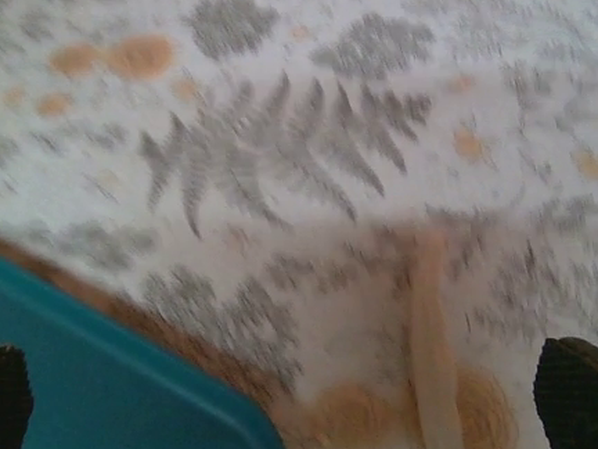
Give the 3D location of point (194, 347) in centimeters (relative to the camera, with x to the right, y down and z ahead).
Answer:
(-4.2, 4.9, 21.7)

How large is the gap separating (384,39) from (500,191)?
4.64 inches

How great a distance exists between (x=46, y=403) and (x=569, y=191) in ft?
0.789

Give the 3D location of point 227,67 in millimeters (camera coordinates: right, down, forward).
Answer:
(-41, -89, 301)

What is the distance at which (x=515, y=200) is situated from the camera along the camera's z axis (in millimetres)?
252

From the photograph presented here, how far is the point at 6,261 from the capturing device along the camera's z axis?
0.226 meters

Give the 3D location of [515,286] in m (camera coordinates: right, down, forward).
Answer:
(0.090, 0.025, 0.230)

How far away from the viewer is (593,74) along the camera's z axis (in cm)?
29.6

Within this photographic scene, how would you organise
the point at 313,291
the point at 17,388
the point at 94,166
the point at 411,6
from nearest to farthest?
the point at 17,388 < the point at 313,291 < the point at 94,166 < the point at 411,6

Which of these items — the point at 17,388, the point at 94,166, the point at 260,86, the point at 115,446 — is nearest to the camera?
the point at 17,388

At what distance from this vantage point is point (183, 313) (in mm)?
224

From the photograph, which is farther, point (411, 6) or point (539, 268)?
point (411, 6)

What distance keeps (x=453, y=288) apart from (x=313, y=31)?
176mm

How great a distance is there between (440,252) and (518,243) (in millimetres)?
35

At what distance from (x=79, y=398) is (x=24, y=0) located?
0.272 m

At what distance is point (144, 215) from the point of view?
0.249 meters

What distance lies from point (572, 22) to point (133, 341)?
0.301 m

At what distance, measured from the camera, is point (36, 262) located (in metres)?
0.236

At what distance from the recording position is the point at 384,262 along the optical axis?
9.29 inches

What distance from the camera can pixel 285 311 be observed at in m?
0.224

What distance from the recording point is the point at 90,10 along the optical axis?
0.331 m

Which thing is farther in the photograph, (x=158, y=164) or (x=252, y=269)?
(x=158, y=164)

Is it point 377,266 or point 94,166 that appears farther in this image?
point 94,166
